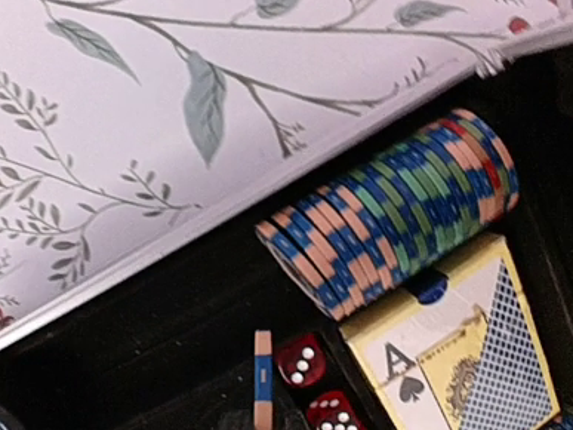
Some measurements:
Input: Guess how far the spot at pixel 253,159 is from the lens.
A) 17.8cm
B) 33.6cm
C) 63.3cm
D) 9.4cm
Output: A
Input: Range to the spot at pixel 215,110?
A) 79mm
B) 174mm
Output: B
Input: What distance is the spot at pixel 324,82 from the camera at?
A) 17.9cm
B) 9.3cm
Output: A
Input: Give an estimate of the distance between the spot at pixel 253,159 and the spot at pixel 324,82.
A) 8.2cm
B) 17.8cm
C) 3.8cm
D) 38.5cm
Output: C
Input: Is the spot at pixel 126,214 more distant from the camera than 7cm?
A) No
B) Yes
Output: B
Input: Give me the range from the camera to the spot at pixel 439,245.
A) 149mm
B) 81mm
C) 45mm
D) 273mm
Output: A
